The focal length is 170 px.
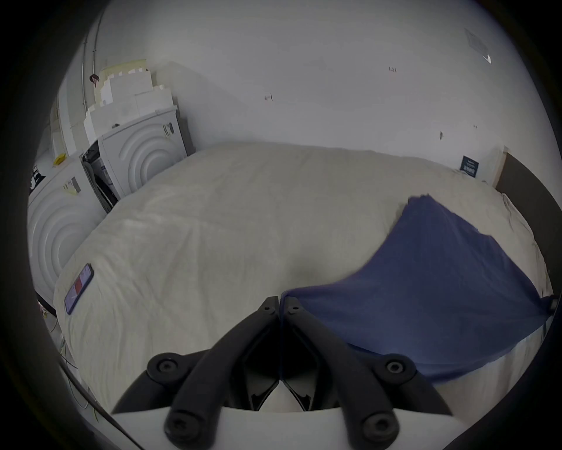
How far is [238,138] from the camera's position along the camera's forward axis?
93.0 cm

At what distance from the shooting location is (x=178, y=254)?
0.277m

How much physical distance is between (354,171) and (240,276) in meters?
0.478

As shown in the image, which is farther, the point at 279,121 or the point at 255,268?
the point at 279,121

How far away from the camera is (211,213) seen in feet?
1.192

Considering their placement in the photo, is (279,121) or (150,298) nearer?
(150,298)

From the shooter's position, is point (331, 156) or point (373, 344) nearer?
point (373, 344)

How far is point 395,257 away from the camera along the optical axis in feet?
0.721

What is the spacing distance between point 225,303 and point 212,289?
0.033 m

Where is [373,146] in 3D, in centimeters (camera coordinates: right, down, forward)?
(49.0, -42.5, 73.6)

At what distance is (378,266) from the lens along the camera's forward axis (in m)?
0.216

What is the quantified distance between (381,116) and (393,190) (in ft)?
1.730

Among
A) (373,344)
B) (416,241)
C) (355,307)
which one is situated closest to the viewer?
(373,344)

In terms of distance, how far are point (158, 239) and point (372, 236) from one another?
1.479ft

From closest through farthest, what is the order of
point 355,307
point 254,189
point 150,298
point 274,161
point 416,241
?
point 355,307, point 150,298, point 416,241, point 254,189, point 274,161

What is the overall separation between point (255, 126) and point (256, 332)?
3.333 ft

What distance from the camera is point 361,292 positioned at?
0.186 meters

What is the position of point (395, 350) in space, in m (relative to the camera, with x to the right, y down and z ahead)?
(0.133, 0.145, 0.125)

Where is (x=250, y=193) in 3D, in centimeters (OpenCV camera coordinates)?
(-7.9, -8.1, 41.6)

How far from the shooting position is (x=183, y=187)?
48.3 centimetres

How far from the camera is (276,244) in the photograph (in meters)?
0.285

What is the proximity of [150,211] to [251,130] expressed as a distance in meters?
0.740

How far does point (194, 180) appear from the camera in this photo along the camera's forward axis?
0.511 m
